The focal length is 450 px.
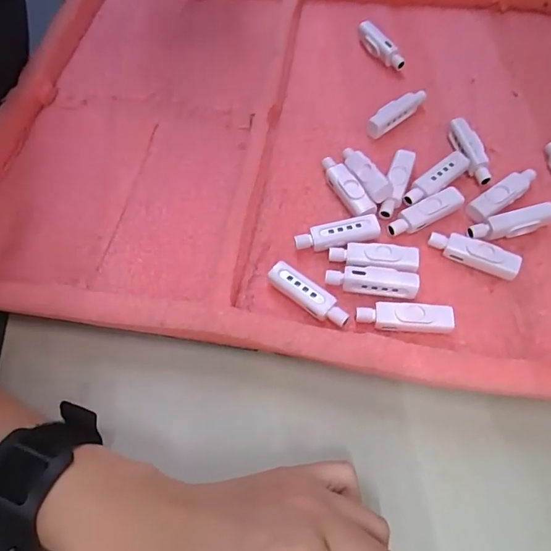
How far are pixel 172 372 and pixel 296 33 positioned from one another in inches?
12.39

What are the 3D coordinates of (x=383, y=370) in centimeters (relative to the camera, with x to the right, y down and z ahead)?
(5.9, 5.2, 24.7)

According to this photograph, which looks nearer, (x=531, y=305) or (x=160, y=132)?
(x=531, y=305)

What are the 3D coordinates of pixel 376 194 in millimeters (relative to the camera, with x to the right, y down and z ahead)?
(68, -55, 304)

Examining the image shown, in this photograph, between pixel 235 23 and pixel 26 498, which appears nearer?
pixel 26 498

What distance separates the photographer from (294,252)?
303mm

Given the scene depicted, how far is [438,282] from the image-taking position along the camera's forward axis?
0.291m

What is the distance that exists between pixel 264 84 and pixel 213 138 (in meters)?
0.060

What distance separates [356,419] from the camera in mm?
261

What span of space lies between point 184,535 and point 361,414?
0.118m

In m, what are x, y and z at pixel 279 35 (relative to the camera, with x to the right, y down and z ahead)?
(0.003, -0.207, 0.387)

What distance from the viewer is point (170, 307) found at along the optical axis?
0.876 ft

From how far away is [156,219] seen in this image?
1.050 ft

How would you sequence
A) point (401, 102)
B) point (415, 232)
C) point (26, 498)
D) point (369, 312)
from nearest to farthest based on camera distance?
point (26, 498)
point (369, 312)
point (415, 232)
point (401, 102)

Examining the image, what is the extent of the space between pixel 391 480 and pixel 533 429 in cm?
8.7

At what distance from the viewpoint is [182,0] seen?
43.8 cm

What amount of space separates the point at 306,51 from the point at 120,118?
17.0 cm

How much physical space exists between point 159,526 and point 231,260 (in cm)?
15.2

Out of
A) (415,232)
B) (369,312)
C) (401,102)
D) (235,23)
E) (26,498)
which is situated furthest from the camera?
(235,23)

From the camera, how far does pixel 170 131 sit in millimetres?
359

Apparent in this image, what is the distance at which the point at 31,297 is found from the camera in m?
0.268

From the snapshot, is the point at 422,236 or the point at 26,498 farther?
the point at 422,236

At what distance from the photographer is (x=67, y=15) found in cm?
40.8
